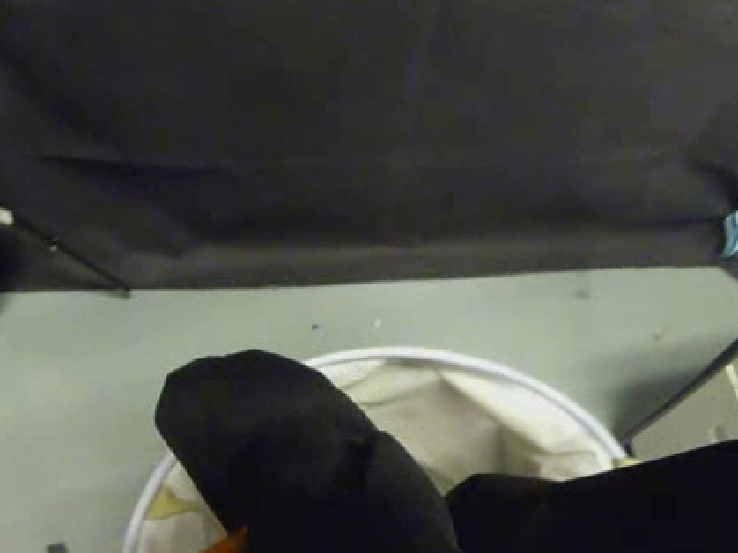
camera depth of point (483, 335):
105.5 centimetres
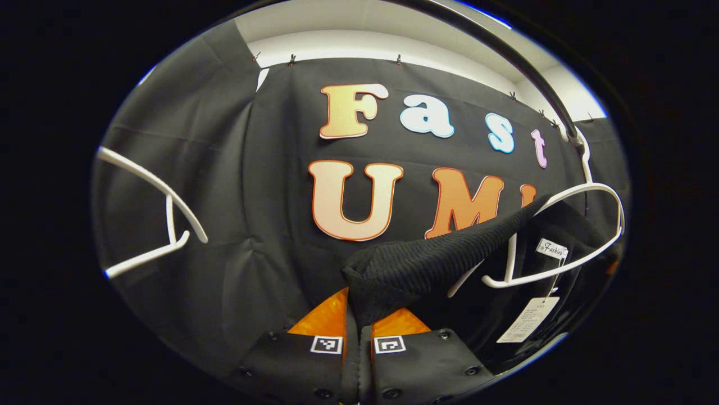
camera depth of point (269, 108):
63.7 centimetres
